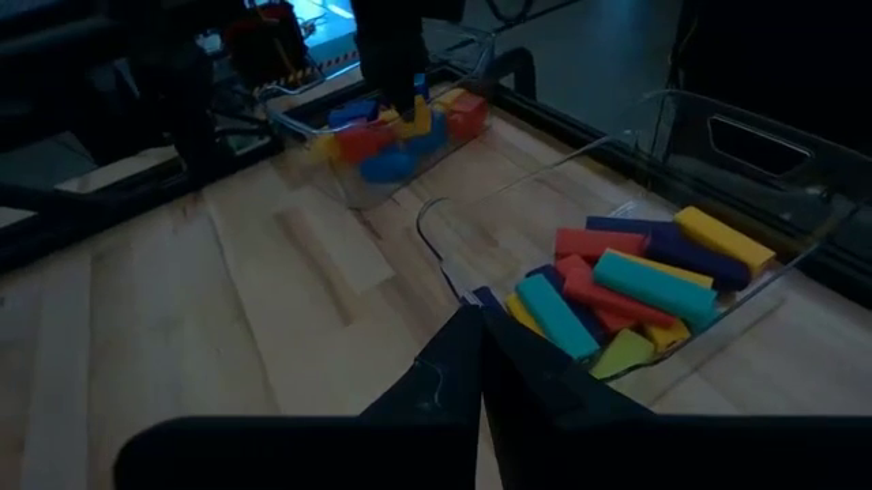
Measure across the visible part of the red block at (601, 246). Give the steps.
Physical size ≈ 6.6 cm
Endpoints: (556, 243), (642, 250)
Size in pixels = √((642 - 556)² + (250 - 243)²) = 86 px
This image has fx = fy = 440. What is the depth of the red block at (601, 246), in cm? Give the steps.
Depth = focal length × physical size / size in pixels = 440 × 6.6 / 86 = 33.8 cm
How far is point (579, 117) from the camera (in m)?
0.542
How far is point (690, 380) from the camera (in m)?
0.295
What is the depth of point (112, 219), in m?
0.544
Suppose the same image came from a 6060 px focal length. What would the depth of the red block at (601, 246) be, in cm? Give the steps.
Depth = focal length × physical size / size in pixels = 6060 × 6.6 / 86 = 465.1 cm
